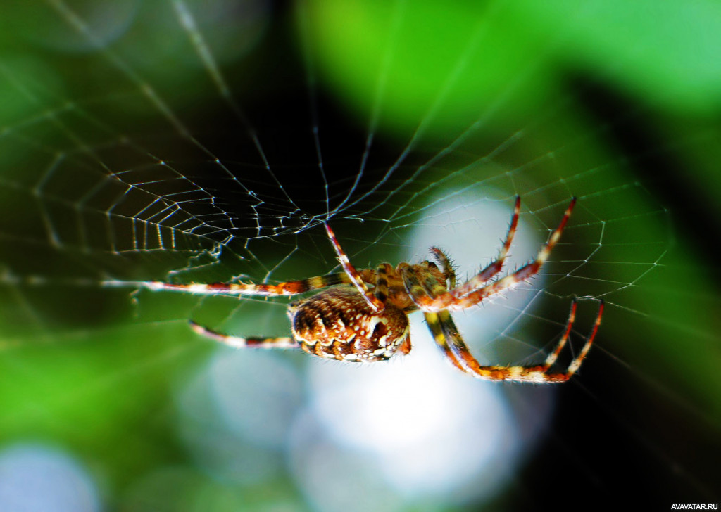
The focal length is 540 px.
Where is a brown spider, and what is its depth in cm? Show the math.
Position in the image: (389, 308)
Edge pixels: (144, 283), (602, 311)
Size in the image = √((602 − 144)² + (311 − 283)²) = 459 px
True size ≈ 4.0 cm
Distance = focal length × true size / size in the image = 540 × 4.0 / 459 = 4.7 cm
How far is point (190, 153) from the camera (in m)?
0.044
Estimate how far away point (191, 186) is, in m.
0.045
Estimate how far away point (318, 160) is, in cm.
4.4
